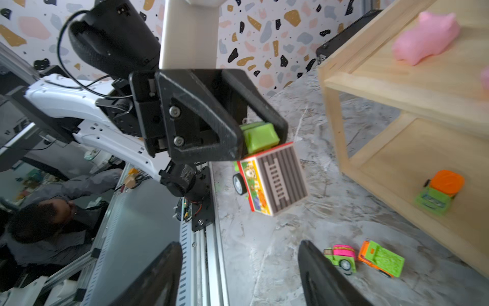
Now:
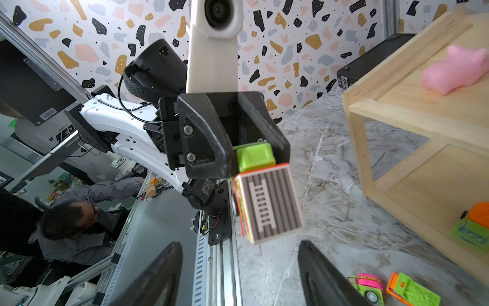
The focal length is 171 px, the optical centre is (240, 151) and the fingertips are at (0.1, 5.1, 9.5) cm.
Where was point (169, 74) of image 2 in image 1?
[131, 40]
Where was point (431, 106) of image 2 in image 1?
[401, 77]
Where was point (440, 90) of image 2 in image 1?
[410, 60]
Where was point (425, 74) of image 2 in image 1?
[398, 42]
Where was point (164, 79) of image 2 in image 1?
[124, 46]
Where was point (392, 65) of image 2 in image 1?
[366, 36]
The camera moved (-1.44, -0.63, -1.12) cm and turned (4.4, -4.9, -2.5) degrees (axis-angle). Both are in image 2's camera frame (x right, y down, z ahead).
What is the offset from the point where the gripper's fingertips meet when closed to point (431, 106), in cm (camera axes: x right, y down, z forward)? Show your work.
In image 1: (401, 77)
Lens distortion: small, but non-square pixels can throw off triangulation
Depth by eye ≈ 16.7 cm
Right of the camera ≈ 18.6 cm
Down from the camera ≈ -4.1 cm
Offset = (right, down, depth) - fingertips = (18.6, -4.1, 16.7) - (0.1, 5.1, 9.5) = (18.5, -9.2, 7.2) cm
If I closed now, would that point be between the fingertips? no
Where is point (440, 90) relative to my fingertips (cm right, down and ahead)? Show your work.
In image 1: (410, 60)
Lens distortion: small, but non-square pixels can throw off triangulation
Depth by eye ≈ 16.3 cm
Right of the camera ≈ 19.1 cm
Down from the camera ≈ -5.4 cm
Offset = (right, down, depth) - fingertips = (19.1, -5.4, 16.3) - (0.1, 5.1, 9.5) = (19.0, -10.5, 6.8) cm
If I closed now, would that point be between the fingertips? no
